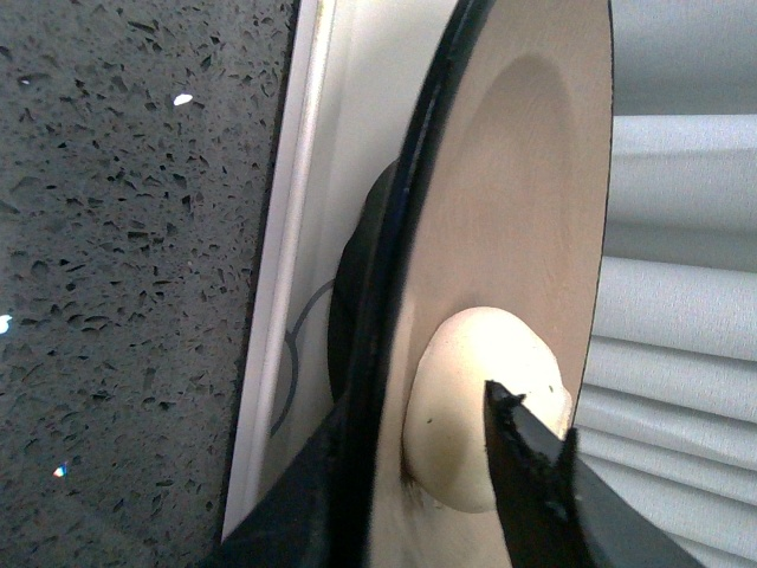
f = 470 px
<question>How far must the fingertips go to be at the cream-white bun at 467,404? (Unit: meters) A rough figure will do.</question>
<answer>0.03 m, roughly.</answer>
